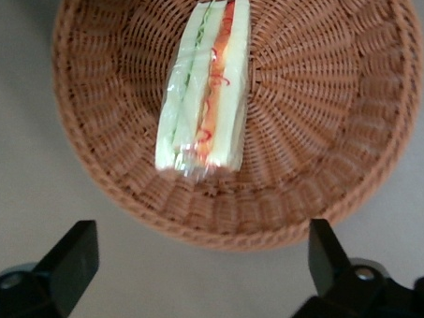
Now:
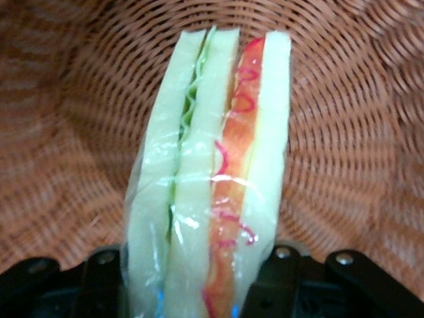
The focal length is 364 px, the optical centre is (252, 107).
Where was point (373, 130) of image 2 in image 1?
[341, 61]
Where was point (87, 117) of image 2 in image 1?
[141, 57]
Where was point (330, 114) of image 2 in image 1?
[310, 49]
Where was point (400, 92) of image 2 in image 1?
[358, 32]
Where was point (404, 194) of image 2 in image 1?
[364, 105]
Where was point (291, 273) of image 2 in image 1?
on the gripper
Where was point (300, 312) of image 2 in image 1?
on the gripper
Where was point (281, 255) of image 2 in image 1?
on the gripper
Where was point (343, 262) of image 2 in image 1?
on the gripper
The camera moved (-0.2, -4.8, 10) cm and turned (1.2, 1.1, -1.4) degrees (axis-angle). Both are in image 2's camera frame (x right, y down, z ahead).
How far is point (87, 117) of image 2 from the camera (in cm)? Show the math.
Same point in image 1: (141, 57)
Lens distortion: small
Without the rotation = (141, 57) rotated by (-1.2, -1.1, 1.4) degrees = (135, 62)
Parallax in y = 62 - 117 = -55 px
Pixels from centre = 62 - 107 = -45 px
Depth = (focal length × move down - pixels from centre × move ahead) / parallax = (364 × (-4.8) - (-45) × 10) / (-55) = (-1747.2 - (-450)) / (-55) = -1297.2 / (-55) = 23.6 cm
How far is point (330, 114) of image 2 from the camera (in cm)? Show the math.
Same point in image 1: (310, 49)
Lens distortion: small
Without the rotation = (310, 49) rotated by (-1.2, -1.1, 1.4) degrees = (304, 58)
Parallax in y = 58 - 114 = -56 px
Pixels from centre = 58 - 107 = -49 px
Depth = (focal length × move down - pixels from centre × move ahead) / parallax = (364 × (-4.8) - (-49) × 10) / (-56) = (-1747.2 - (-490)) / (-56) = -1257.2 / (-56) = 22.4 cm
